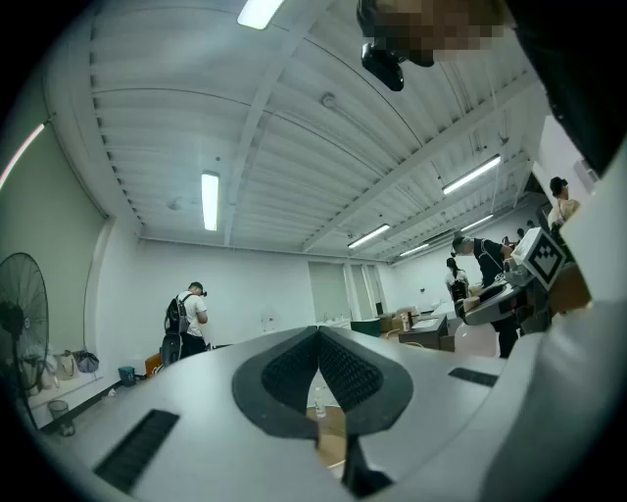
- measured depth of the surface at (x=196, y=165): 136 centimetres.
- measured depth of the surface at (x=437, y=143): 135 centimetres.
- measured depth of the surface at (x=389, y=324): 427 centimetres.
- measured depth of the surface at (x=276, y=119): 114 centimetres.
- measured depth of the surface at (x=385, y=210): 302 centimetres.
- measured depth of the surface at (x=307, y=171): 185 centimetres.
